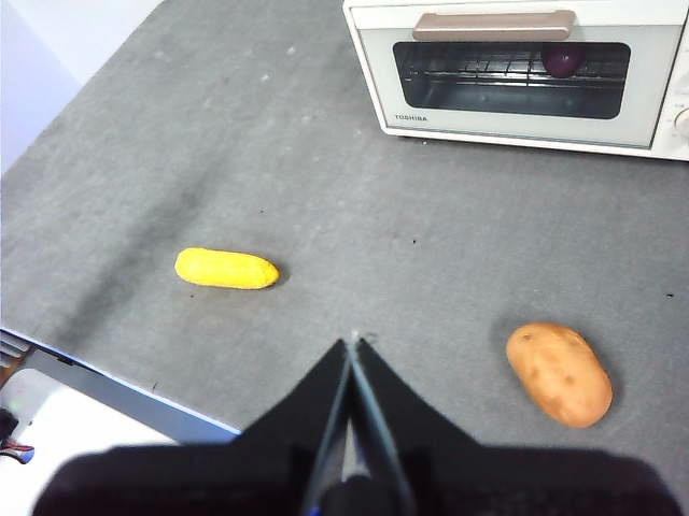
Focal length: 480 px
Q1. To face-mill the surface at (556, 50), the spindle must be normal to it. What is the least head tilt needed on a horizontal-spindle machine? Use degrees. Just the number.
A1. 0

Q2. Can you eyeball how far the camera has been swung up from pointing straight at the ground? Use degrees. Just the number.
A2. 36

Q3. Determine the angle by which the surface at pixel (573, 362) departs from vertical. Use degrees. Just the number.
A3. 79

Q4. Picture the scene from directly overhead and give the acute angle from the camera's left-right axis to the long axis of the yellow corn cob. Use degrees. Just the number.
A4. 16

